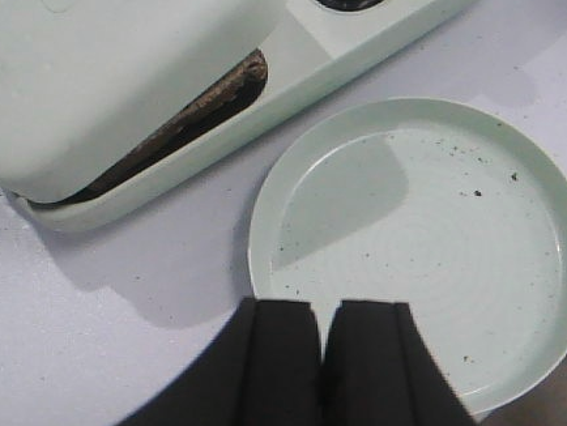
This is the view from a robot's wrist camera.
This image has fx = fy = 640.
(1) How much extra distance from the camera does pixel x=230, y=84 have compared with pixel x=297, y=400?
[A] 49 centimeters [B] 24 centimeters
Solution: B
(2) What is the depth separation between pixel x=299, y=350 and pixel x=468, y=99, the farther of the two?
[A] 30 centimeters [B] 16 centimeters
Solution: A
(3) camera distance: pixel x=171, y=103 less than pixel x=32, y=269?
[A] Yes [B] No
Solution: A
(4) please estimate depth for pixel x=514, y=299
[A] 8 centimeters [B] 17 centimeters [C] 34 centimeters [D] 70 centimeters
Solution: C
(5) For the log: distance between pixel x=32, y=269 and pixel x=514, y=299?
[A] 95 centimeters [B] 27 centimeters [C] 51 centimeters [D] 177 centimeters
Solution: B
